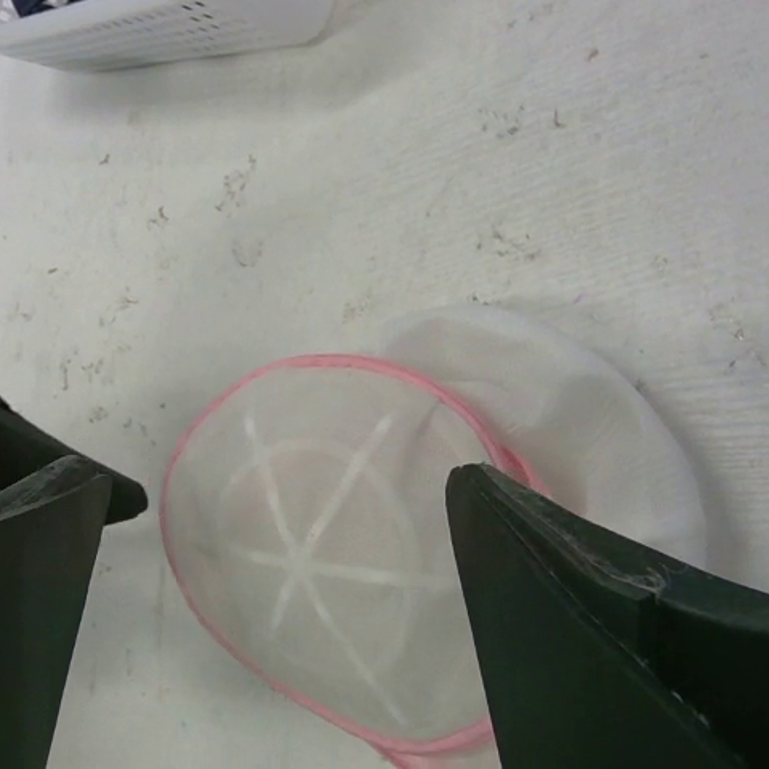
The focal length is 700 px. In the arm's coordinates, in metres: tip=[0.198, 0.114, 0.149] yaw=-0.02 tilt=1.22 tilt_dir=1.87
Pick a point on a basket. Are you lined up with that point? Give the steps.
Basket: pixel (100, 32)
Going straight down, the gripper lands at: (538, 502)
Gap right in the picture ≈ -0.219 m
Gap up in the picture ≈ 0.284 m
Picture right, in the arm's axes = (cos(yaw), sin(yaw)) = (cos(-0.02), sin(-0.02)) = (1.000, -0.020)
Picture up, in the arm's axes = (-sin(yaw), cos(yaw)) = (0.020, 1.000)
Move = gap right × picture right + gap up × picture up = -0.219 × (1.000, -0.020) + 0.284 × (0.020, 1.000) = (-0.213, 0.288) m
Goal = tip + move = (0.198, 0.114) + (-0.213, 0.288) = (-0.015, 0.402) m
Distance to move = √((-0.213)² + 0.288²) = 0.358 m
Lined up (within 0.02 m)? 0.358 ≥ 0.02, so no
